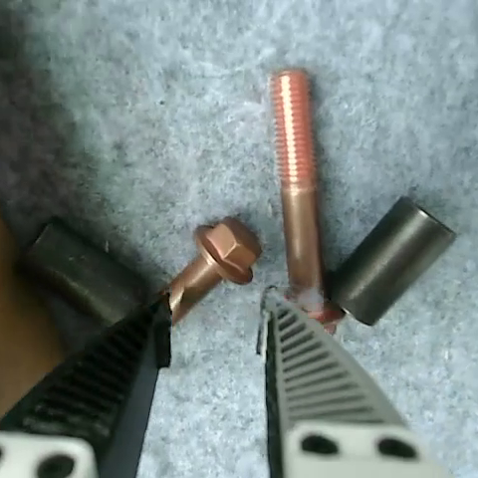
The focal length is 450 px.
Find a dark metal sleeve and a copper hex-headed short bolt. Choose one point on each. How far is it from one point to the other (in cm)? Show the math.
Dark metal sleeve: at (77, 274), depth ≈ 11.9 cm
Copper hex-headed short bolt: at (221, 254), depth ≈ 11.7 cm
Gap across the image ≈ 3.8 cm
Depth gap = 11.9 - 11.7 = 0.2 cm
Total distance = √(gap across the image² + depth gap²) = √(3.8² + 0.2²) = 3.8 cm
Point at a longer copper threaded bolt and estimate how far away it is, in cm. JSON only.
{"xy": [295, 179], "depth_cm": 11.5}
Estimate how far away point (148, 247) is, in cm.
13.1
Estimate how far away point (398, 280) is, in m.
0.121
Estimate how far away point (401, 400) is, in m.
0.159
